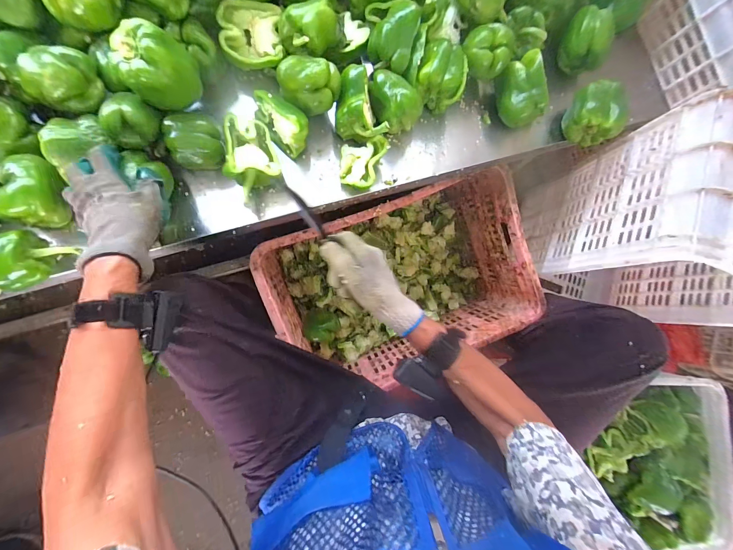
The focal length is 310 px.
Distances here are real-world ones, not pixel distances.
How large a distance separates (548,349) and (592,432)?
18.5 centimetres

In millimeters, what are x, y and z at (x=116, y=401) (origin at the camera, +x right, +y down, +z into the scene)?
(-227, 115, 283)

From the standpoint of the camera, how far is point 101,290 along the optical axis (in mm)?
306

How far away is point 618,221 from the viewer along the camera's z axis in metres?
0.572

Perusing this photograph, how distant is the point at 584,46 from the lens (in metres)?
0.524

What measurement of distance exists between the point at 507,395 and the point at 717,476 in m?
0.686

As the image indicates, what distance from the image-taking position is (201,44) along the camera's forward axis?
1.430 feet

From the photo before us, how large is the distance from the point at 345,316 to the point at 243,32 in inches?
21.49

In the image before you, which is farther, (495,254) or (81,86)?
(495,254)

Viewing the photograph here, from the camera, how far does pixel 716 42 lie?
1.805 ft

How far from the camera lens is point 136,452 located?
0.282 meters

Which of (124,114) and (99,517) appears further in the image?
(124,114)

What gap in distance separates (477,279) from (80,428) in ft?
2.684

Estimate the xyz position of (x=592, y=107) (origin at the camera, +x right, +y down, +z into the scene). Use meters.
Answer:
(0.362, -0.269, 0.499)

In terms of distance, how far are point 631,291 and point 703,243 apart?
0.548 meters

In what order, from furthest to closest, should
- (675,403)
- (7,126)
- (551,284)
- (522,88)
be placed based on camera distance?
(551,284) → (675,403) → (522,88) → (7,126)

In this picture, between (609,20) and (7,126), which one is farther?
(609,20)

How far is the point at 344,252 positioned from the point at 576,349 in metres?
0.439

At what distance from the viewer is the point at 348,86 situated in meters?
0.463

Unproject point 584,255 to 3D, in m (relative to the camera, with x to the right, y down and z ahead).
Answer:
(0.430, -0.038, 0.613)

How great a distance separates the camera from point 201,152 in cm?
43.8

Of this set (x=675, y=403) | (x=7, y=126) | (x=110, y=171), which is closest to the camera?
(x=110, y=171)

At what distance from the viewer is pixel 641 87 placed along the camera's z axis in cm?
59.7
